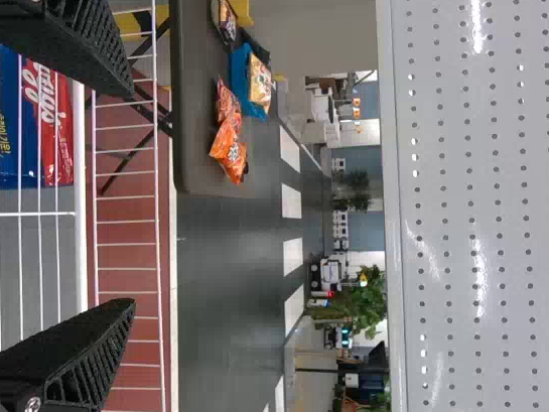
Which is the closer of the two, the spot at [297, 12] or the spot at [4, 85]?
Answer: Closer: the spot at [4, 85]
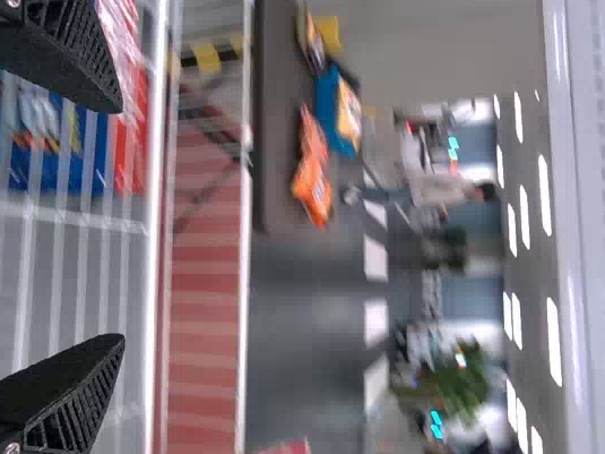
Which is the closer of the two, the spot at [327, 70] or the spot at [299, 181]?
Answer: Closer: the spot at [299, 181]
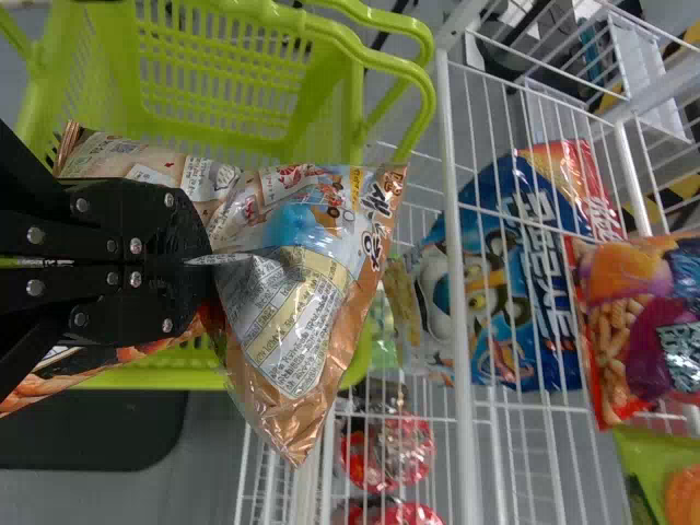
Which is the closer of the two, the spot at [580, 170] or the spot at [637, 280]?
Answer: Closer: the spot at [637, 280]
